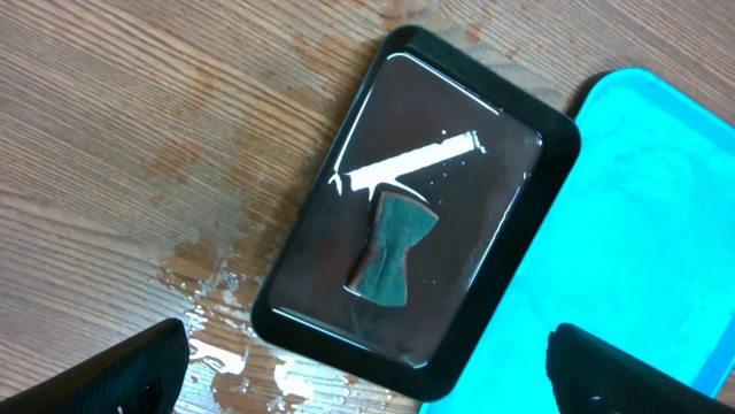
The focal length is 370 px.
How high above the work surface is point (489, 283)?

about 0.018 meters

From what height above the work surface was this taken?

about 0.324 meters

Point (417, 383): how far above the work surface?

about 0.020 meters

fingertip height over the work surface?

about 0.235 meters

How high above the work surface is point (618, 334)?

about 0.000 meters

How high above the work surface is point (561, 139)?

about 0.027 meters

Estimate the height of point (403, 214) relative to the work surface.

about 0.028 meters

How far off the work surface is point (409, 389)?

about 0.028 meters

